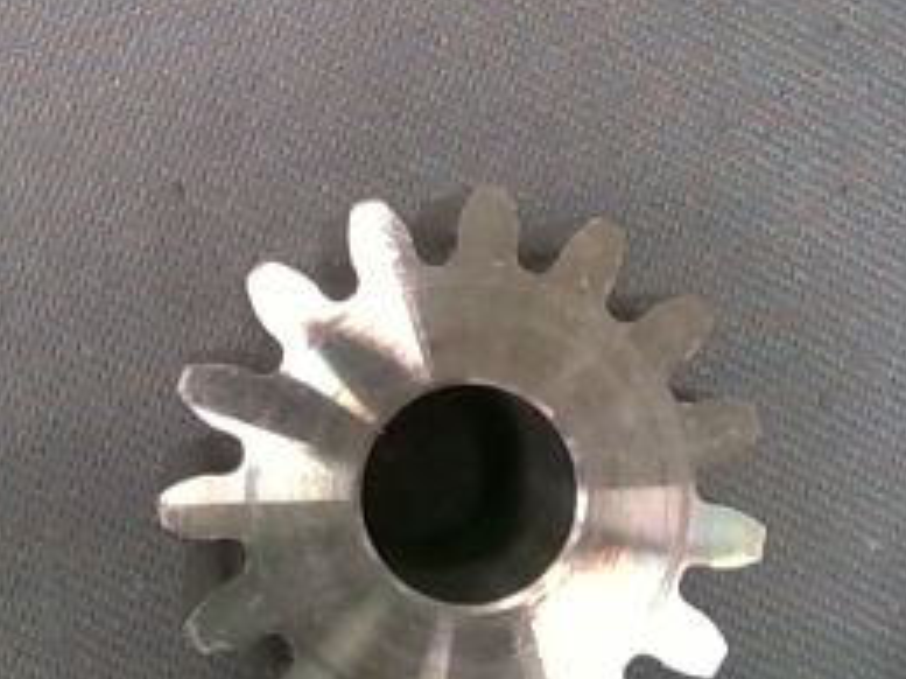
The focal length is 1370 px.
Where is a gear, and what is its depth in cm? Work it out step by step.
Pixel: (439, 586)
Edge pixels: (159, 508), (693, 490)
Size in the image = √((693 − 159)² + (508 − 490)²) = 534 px
True size ≈ 3.9 cm
Depth = focal length × true size ÷ size in the image = 1370 × 3.9 ÷ 534 = 10.0 cm
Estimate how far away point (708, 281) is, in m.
0.124
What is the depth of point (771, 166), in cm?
12.5
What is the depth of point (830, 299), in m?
0.125
